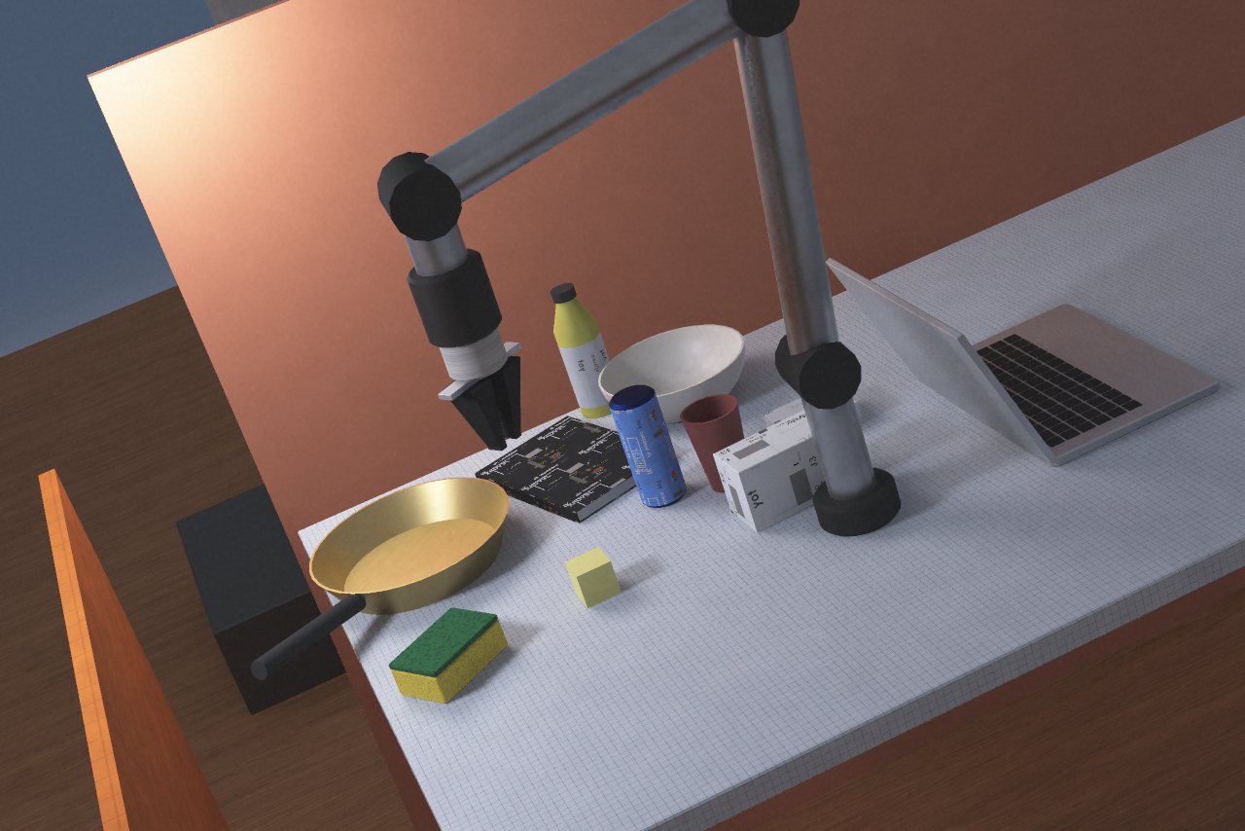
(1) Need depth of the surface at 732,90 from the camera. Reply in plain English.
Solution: Roughly 2.74 m from the viewpoint.
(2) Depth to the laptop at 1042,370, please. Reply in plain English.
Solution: 2.20 m from the camera.
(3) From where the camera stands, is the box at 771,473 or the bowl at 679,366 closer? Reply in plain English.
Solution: That's the box.
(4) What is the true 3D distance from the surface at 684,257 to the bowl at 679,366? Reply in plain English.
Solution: My estimate is 0.36 m.
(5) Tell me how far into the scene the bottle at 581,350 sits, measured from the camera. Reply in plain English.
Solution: Depth: 2.43 m.
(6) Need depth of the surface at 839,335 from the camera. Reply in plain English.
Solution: Close to 2.47 m.
